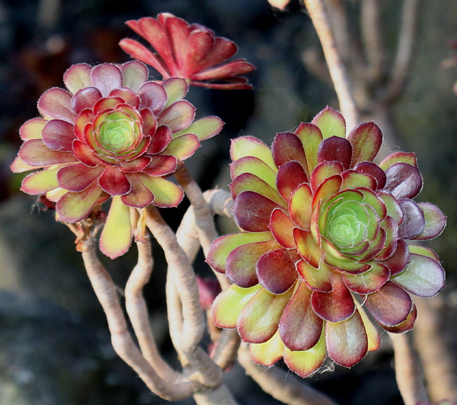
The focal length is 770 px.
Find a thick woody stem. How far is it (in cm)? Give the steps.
Location: (187, 303)
Edge pixels: (155, 207), (208, 386)
Apparent size = sqrt((208 - 155)**2 + (386 - 207)**2) = 187 px
True size ~ 10.4 cm
Depth = focal length * true size / apparent size = 770 * 10.4 / 187 = 42.8 cm
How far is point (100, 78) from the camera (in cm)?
39.7
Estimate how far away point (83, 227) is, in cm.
41.0
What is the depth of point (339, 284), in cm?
37.6
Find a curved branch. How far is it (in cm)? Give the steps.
Location: (142, 312)
Edge pixels: (137, 242), (161, 377)
Apparent size = sqrt((161 - 137)**2 + (377 - 242)**2) = 137 px
True size ~ 8.1 cm
Depth = focal length * true size / apparent size = 770 * 8.1 / 137 = 45.5 cm
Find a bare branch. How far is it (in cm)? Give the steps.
Location: (122, 333)
Edge pixels: (84, 241), (171, 399)
Apparent size = sqrt((171 - 84)**2 + (399 - 241)**2) = 180 px
True size ~ 10.3 cm
Depth = focal length * true size / apparent size = 770 * 10.3 / 180 = 44.1 cm
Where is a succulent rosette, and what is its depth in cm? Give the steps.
Location: (323, 244)
Edge pixels: (295, 371), (342, 118)
Apparent size = sqrt((342 - 295)**2 + (371 - 118)**2) = 257 px
True size ~ 12.4 cm
Depth = focal length * true size / apparent size = 770 * 12.4 / 257 = 37.2 cm
